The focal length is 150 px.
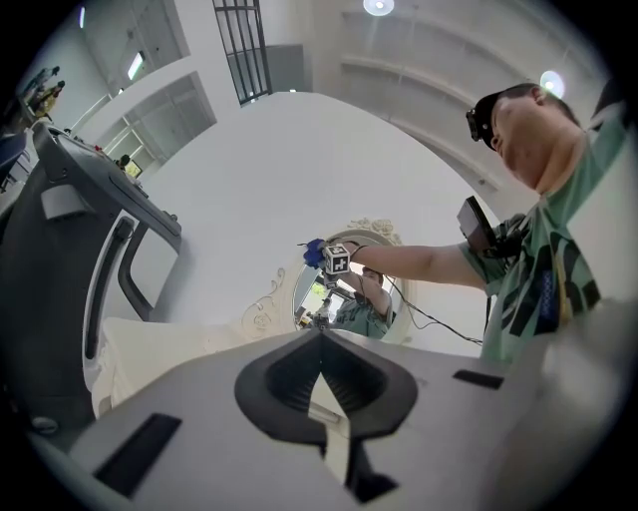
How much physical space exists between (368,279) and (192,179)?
1.44m

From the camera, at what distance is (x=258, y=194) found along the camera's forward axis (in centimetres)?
77.5

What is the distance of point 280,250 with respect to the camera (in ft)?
2.13

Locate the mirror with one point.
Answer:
(343, 294)

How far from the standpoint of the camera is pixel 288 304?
0.56 metres

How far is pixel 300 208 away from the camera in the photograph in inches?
28.62

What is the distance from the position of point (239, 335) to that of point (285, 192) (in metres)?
0.72

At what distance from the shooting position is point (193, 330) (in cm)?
45.4

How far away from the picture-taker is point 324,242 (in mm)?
620

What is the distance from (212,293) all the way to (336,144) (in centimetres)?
122.1

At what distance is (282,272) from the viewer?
0.61 metres

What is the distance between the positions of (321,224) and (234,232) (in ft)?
1.44

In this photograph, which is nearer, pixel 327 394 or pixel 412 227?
pixel 327 394

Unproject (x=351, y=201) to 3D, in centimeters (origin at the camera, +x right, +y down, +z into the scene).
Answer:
(16.9, -28.1, 74.4)

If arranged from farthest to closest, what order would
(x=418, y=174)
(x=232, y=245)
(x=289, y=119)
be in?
(x=289, y=119) → (x=418, y=174) → (x=232, y=245)

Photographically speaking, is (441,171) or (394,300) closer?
(394,300)

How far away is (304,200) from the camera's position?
0.74 metres

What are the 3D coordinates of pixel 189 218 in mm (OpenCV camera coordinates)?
(-823, -238, 773)
